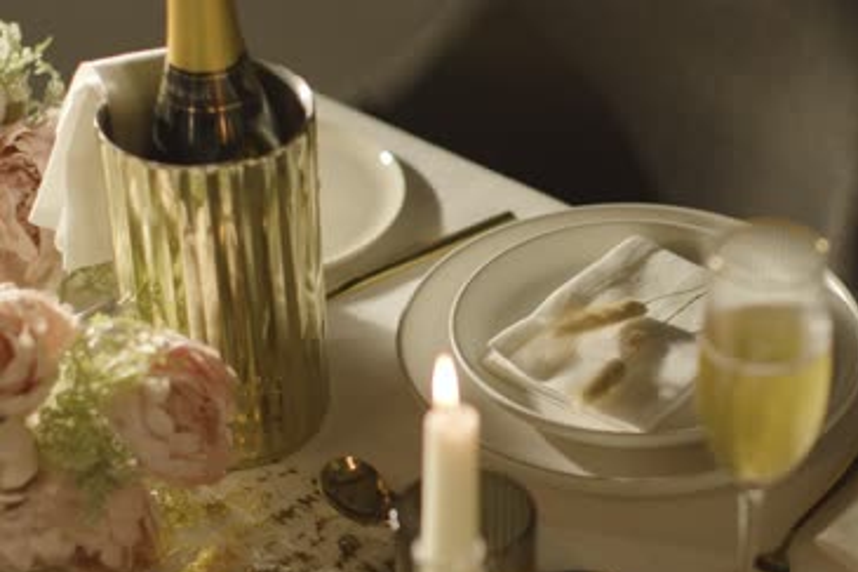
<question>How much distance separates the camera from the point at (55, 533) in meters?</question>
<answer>Depth: 1.30 metres.</answer>
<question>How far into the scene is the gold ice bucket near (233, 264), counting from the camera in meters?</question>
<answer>Somewhere near 1.39 metres.</answer>
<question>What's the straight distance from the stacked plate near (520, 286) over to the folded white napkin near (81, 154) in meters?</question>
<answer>Around 0.28 metres, point to point.</answer>
